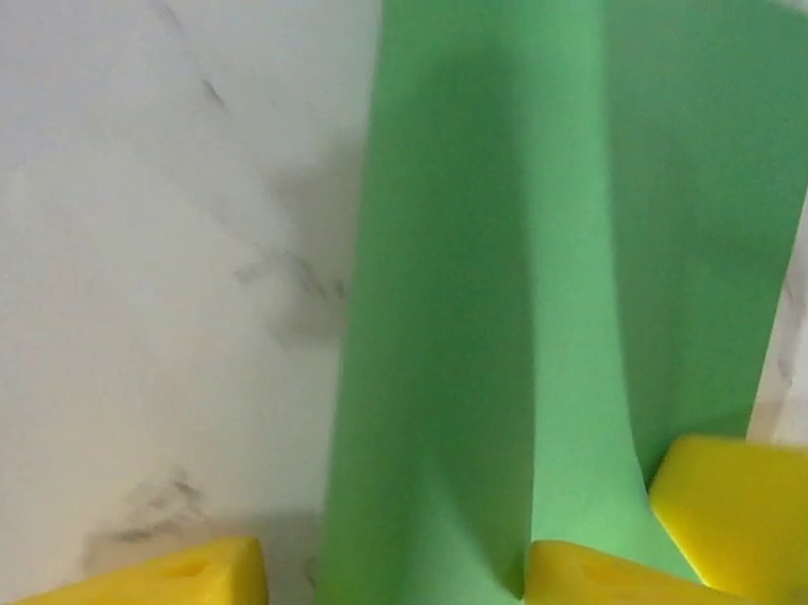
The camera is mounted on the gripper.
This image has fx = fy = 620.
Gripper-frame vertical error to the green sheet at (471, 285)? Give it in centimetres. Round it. up 4 centimetres
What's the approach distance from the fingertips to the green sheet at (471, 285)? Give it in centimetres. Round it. 2 centimetres
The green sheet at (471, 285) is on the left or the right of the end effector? right
